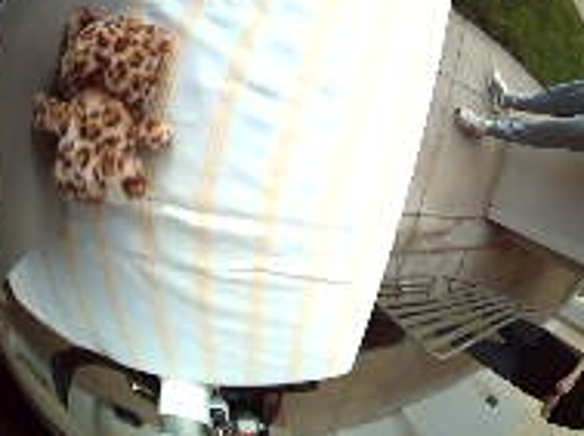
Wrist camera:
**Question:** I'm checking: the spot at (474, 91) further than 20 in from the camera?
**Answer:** yes

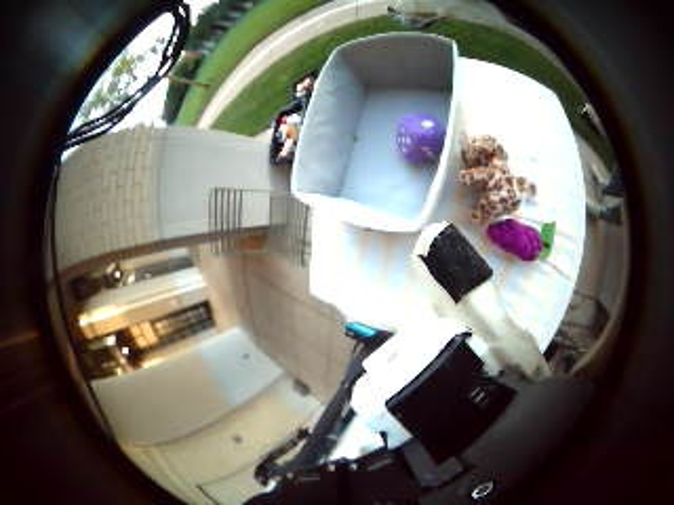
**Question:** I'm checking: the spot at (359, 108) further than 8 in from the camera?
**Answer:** yes

